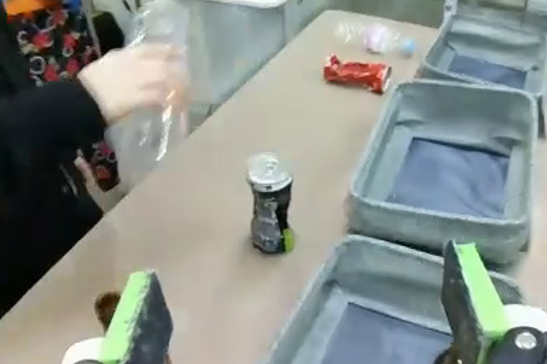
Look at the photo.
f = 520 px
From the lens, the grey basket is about 102 cm away.
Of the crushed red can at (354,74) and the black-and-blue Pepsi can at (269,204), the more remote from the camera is the crushed red can.
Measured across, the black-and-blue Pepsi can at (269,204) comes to 4 cm.
